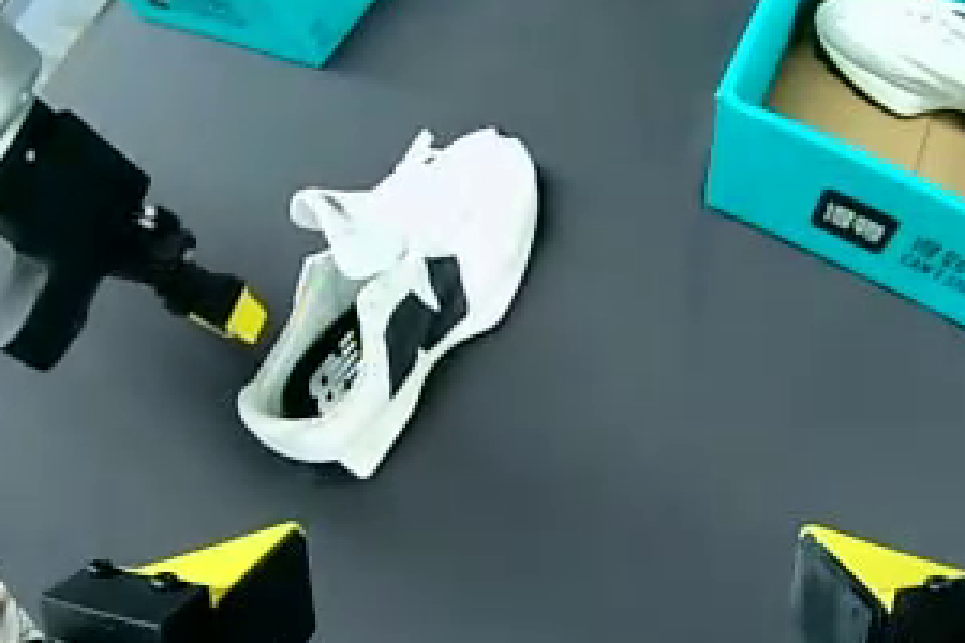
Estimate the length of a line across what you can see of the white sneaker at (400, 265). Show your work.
Actual size ≈ 24.3 cm
Opposite edges: (346, 466), (433, 147)
Size in the image = √((433 − 346)² + (466 − 147)²) = 331 px
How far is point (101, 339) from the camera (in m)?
0.571
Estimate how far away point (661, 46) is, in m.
0.576
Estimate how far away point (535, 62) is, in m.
0.590
